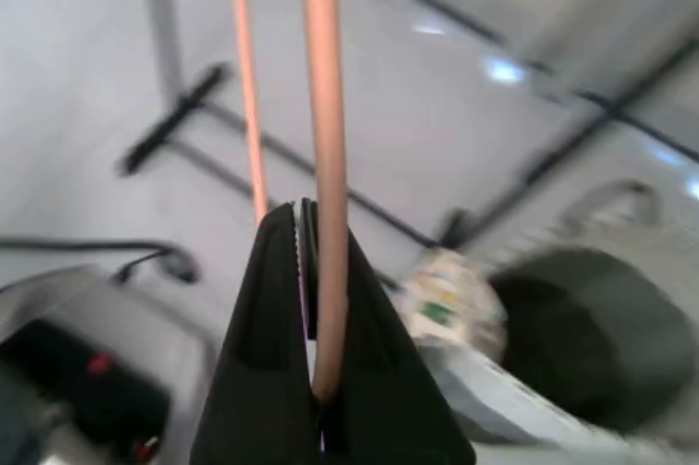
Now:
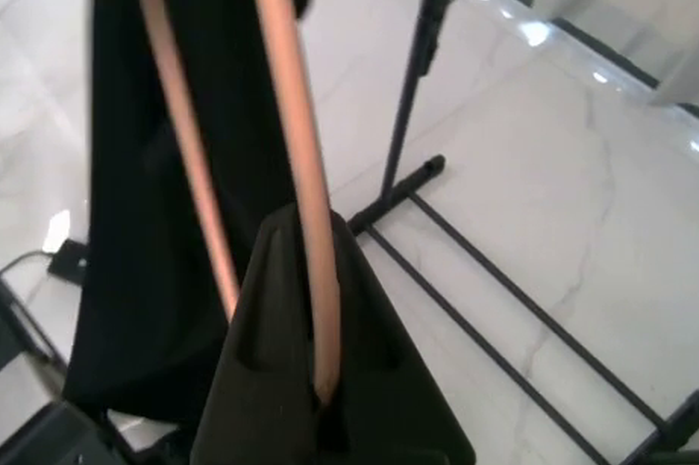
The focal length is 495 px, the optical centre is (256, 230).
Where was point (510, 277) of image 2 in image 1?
[296, 157]
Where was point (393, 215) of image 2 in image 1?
[190, 126]
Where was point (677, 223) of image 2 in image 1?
[415, 87]
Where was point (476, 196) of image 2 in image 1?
[256, 93]
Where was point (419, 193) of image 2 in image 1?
[206, 100]
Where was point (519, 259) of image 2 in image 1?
[301, 140]
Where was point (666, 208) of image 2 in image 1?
[406, 76]
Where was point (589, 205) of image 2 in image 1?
[348, 84]
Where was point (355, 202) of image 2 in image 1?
[148, 118]
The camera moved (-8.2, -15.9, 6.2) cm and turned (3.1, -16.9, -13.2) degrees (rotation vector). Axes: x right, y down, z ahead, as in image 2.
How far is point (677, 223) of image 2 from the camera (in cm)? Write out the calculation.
Match in image 1: (415, 87)
Lens distortion: too large to triangulate
Depth by eye ≈ 111.8 cm
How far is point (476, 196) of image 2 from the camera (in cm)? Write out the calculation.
Match in image 1: (256, 93)
Lens distortion: small
Without the rotation = (256, 93) rotated by (-3.1, 16.9, 13.2) degrees = (434, 136)
Shift in y = 136 − 196 = -60 px
Pixels from centre = 136 − 230 = -94 px
Depth = (focal length × move down − pixels from centre × move ahead) / shift = (495 × (-15.9) − (-94) × 6.2) / (-60) = (-7870.5 − (-582.8)) / (-60) = -7287.7 / (-60) = 121.5 cm
